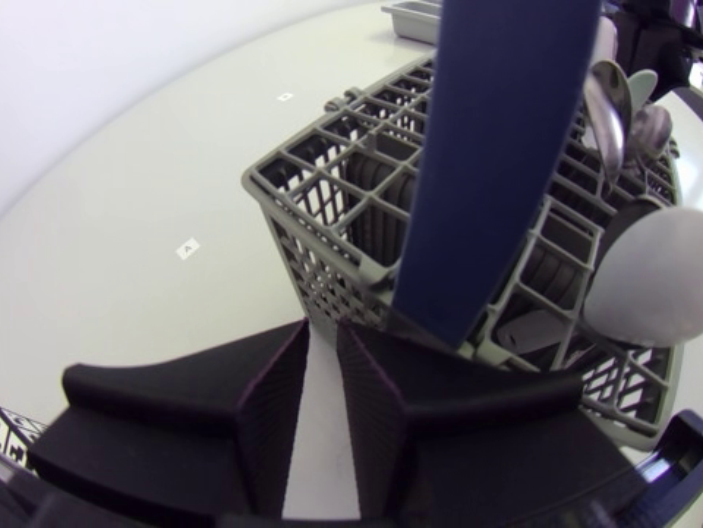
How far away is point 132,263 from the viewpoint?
0.234m

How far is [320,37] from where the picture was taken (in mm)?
492

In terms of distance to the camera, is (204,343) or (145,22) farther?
(145,22)

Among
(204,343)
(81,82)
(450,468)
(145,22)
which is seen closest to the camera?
(450,468)

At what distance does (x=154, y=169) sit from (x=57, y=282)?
16.1cm

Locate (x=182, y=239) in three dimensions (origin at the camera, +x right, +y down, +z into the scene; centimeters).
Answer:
(-13.7, -1.8, 24.4)

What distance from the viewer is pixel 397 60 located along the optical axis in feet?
1.342

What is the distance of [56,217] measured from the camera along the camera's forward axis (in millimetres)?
278

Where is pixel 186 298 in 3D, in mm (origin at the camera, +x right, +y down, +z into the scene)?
(-116, 26, 214)

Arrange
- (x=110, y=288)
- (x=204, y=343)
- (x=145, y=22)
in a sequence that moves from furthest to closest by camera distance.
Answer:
(x=145, y=22)
(x=110, y=288)
(x=204, y=343)

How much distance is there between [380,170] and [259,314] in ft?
0.411

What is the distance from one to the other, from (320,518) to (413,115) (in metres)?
0.201

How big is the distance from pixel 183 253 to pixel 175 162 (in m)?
0.135

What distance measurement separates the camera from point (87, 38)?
0.293 meters

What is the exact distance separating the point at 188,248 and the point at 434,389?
0.239 m

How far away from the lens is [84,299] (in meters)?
0.215

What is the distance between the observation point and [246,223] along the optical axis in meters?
0.250

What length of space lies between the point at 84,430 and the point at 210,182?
0.284 m

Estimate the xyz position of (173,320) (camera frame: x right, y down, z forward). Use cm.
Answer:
(-12.2, 4.1, 20.4)

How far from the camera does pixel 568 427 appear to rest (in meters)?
0.041

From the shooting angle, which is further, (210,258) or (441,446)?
(210,258)

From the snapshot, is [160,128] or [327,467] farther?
[160,128]

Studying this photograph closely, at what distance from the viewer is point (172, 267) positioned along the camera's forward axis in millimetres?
230
